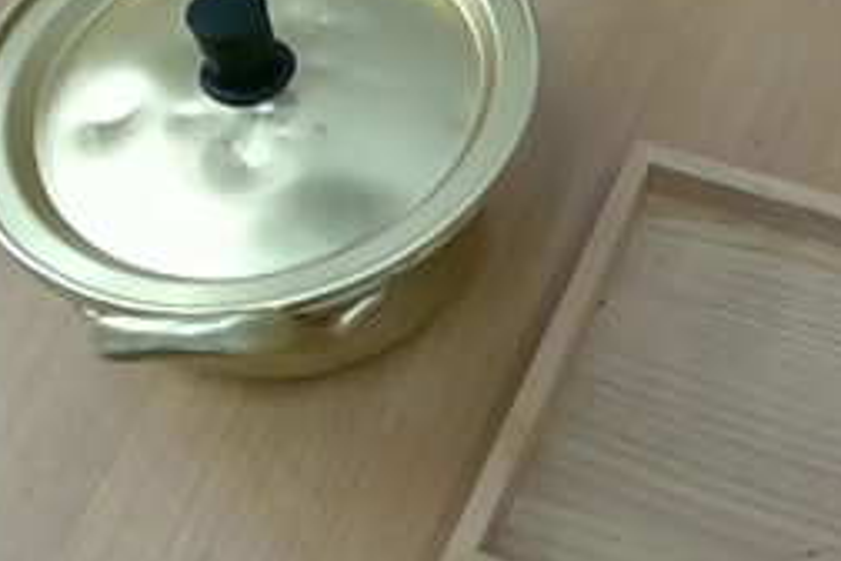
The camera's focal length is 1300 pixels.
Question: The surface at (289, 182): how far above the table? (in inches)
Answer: Its height is 3 inches.

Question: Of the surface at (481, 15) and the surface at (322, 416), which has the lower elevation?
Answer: The surface at (322, 416) is lower.

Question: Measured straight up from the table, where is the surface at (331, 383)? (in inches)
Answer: Its height is 0 inches.

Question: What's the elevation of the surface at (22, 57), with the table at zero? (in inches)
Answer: It's 3 inches up.

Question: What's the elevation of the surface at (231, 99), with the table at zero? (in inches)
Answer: Its height is 3 inches.

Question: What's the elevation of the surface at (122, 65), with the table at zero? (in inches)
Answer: It's 3 inches up.

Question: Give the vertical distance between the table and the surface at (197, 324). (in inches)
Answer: It's 4 inches up.

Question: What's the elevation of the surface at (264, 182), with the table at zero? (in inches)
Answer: Its height is 3 inches.

